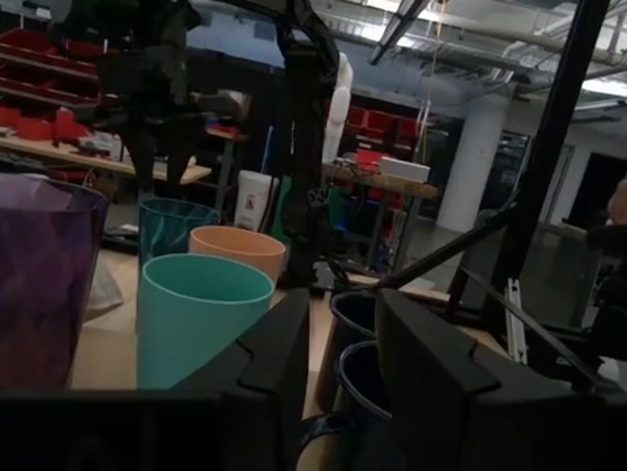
Input: what's the real distance the surface at x=610, y=302 to the surface at x=408, y=38
I need it in inches. Tell me briefly.
Output: Roughly 178.1 inches.
Input: What is the direct line distance between the surface at x=20, y=314 and the surface at x=110, y=18? I need it in inches. Answer in a sentence.
Output: It's about 13.0 inches.
Input: farther from camera: the surface at x=408, y=38 than the surface at x=20, y=314? (Y/N)
Output: Y
Input: For this image, is the camera closer to the surface at x=34, y=135 or not, when compared with the surface at x=490, y=54? (Y/N)
Output: Y
Input: Quick check: how far is the surface at x=166, y=318 from the surface at x=34, y=135? I need it in inches. Answer in a sentence.
Output: It comes to 95.9 inches.
Input: Pick the farther one: the surface at x=610, y=302 or the surface at x=166, y=318. Answer in a sentence.
Output: The surface at x=610, y=302, it's more distant.
Input: What's the z-distance of the surface at x=110, y=18 from the camera? I need it in inches. Tell me briefly.
Output: 16.6 inches from the camera.
